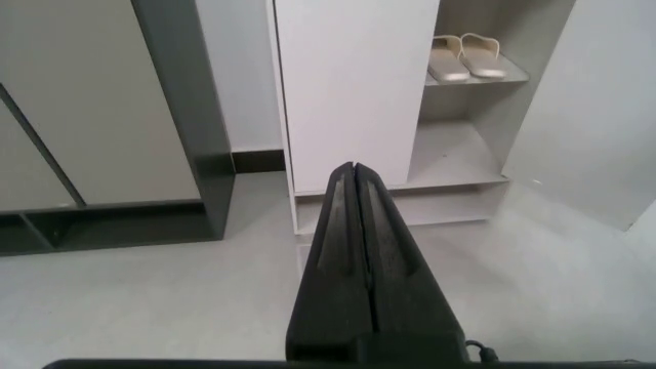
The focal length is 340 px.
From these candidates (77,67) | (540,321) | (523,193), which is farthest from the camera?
(523,193)

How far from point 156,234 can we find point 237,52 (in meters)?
0.45

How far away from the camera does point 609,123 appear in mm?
548

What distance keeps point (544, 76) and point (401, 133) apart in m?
0.26

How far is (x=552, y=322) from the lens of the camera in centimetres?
65.1

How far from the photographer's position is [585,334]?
0.64 m

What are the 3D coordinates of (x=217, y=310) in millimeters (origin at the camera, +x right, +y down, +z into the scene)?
(-216, 243, 688)

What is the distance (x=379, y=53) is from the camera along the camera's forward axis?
1.738 ft

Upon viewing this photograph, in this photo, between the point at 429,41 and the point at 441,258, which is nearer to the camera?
the point at 429,41

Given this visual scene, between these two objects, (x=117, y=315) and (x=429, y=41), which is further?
(x=117, y=315)

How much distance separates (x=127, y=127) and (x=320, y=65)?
1.121 feet

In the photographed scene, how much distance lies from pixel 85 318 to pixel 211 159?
0.40 meters

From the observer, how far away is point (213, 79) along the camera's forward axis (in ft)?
2.61

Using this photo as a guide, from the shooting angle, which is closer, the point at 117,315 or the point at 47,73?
the point at 47,73

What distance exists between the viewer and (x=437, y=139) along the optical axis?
825 millimetres

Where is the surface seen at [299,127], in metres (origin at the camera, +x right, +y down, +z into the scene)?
(-0.045, -0.109, 0.606)

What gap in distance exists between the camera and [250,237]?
2.662ft

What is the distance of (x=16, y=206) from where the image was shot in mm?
680

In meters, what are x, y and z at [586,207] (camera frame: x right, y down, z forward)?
(0.490, 0.034, 0.636)

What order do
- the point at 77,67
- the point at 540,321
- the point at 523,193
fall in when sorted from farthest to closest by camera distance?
the point at 523,193 > the point at 540,321 > the point at 77,67

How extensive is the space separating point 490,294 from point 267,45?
712 mm

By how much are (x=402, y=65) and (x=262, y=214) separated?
49.6cm

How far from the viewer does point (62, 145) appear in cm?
59.5
